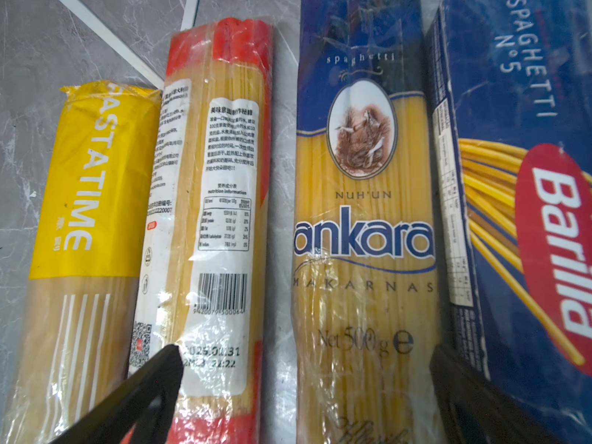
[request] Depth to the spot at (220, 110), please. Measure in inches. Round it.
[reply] 7 inches from the camera.
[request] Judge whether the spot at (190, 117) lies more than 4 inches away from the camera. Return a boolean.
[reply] True
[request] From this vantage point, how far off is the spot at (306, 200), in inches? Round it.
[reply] Somewhere near 5 inches.
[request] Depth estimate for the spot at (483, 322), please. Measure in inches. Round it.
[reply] Close to 4 inches.
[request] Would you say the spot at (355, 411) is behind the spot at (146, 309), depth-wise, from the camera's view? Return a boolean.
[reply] False
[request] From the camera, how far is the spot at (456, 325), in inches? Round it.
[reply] Estimated at 5 inches.
